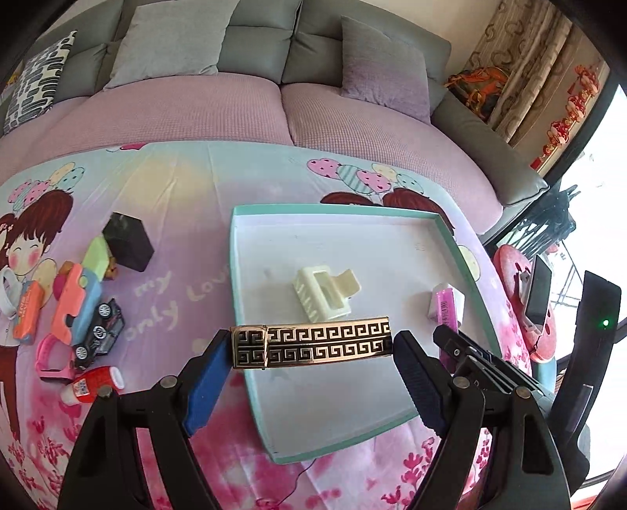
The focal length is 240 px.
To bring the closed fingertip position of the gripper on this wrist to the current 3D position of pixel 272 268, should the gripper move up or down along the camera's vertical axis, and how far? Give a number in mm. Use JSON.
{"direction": "up", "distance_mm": 36}

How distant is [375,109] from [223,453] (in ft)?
2.811

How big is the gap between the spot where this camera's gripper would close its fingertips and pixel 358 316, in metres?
0.113

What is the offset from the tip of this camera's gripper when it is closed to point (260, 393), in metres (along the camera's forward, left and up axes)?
(0.044, 0.042, -0.065)

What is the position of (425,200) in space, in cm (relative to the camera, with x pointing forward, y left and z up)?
(38.5, -20.3, 12.5)

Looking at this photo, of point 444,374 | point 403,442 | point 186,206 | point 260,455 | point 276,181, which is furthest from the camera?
point 276,181

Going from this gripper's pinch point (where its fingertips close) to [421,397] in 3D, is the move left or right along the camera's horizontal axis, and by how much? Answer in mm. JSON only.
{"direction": "right", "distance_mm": 44}

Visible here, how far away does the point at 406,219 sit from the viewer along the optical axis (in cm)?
31.6

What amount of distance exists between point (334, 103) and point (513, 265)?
0.630 m

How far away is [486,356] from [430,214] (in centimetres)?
22.7

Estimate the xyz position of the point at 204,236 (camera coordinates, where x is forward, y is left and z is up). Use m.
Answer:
(0.235, 0.114, 0.035)

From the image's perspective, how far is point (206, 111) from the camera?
15.22 inches

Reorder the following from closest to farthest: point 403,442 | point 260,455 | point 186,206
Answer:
point 260,455
point 403,442
point 186,206

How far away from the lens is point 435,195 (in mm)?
415

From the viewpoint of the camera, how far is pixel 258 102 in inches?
18.49

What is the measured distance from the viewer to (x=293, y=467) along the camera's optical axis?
147mm

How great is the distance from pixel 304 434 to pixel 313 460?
2.6 cm

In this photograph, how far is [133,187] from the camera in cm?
23.6

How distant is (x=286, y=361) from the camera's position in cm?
10.3

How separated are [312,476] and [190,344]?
153mm

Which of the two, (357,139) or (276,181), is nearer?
(276,181)

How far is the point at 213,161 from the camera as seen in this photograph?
0.297 m

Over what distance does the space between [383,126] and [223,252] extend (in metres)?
0.561

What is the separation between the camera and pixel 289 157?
1.138ft

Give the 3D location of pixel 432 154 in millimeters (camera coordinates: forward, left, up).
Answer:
(563, -341, 327)

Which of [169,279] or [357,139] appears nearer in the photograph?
[169,279]

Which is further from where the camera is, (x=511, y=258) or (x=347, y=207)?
(x=511, y=258)
